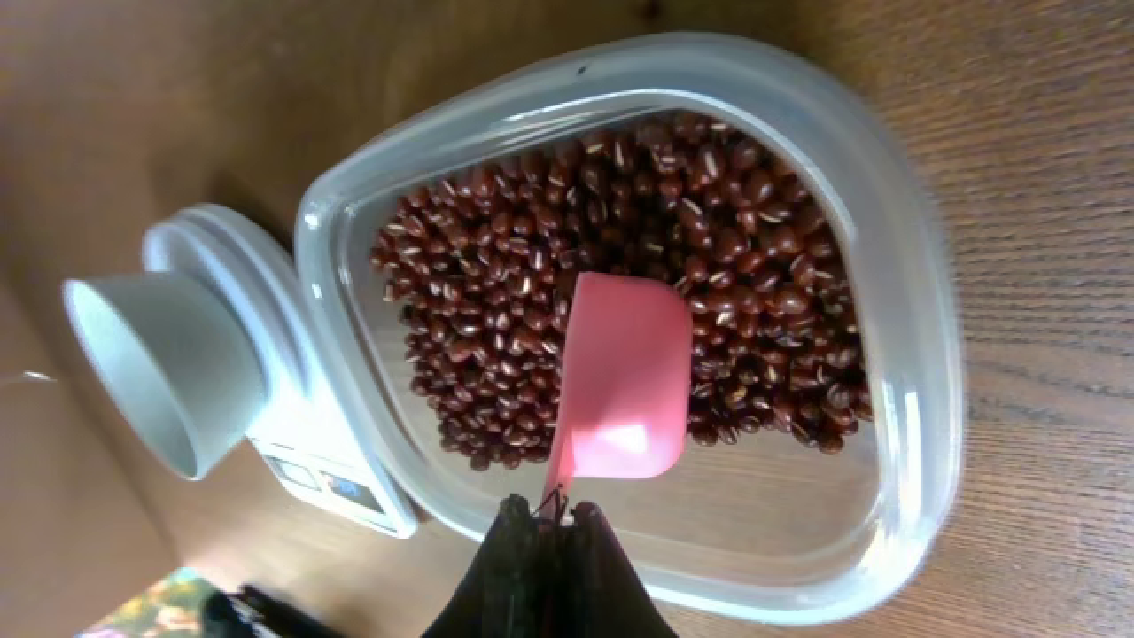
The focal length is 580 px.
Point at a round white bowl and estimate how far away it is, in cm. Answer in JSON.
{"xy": [167, 346], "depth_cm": 26.8}
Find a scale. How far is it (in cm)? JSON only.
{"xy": [206, 245], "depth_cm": 29.5}
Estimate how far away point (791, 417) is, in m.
0.149
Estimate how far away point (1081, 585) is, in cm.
15.2
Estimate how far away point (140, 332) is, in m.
0.263
